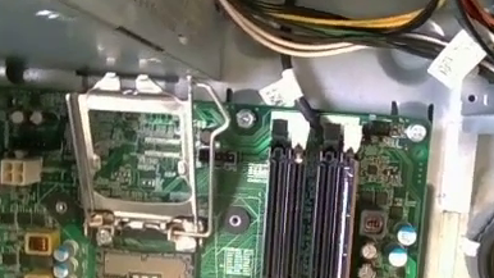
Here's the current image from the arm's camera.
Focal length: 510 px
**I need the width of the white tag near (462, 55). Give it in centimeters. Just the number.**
1.3

